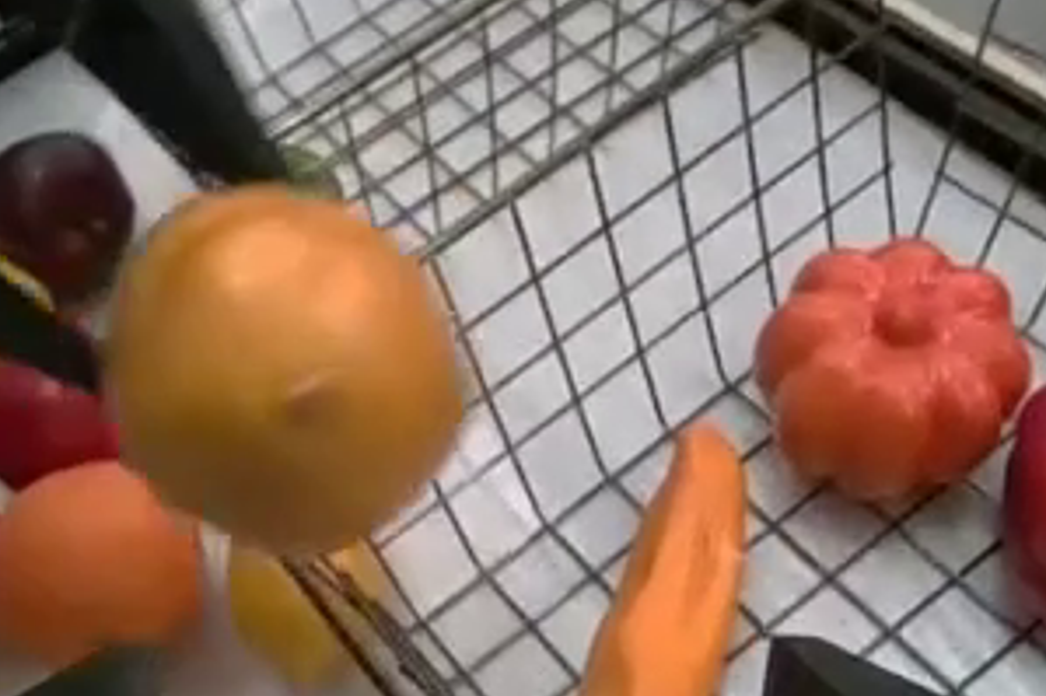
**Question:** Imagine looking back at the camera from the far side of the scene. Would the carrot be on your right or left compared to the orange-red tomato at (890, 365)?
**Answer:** right

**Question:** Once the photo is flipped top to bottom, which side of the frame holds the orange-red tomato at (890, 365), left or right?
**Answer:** right

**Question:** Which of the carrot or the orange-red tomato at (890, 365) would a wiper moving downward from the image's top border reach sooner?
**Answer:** the orange-red tomato

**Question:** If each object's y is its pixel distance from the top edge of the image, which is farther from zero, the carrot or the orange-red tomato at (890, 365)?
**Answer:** the carrot

